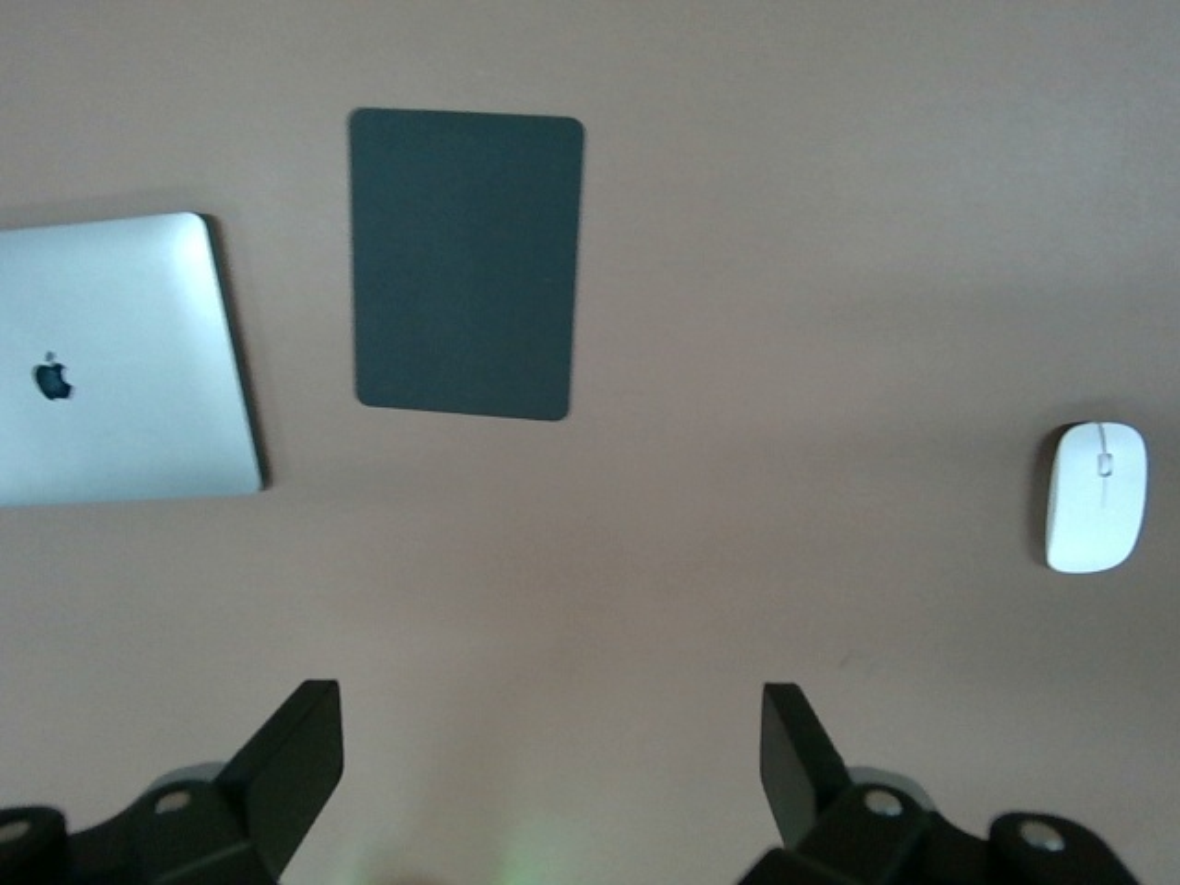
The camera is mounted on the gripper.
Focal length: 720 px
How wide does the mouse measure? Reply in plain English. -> Maybe 62 mm.
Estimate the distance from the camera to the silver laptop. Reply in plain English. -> About 544 mm from the camera.
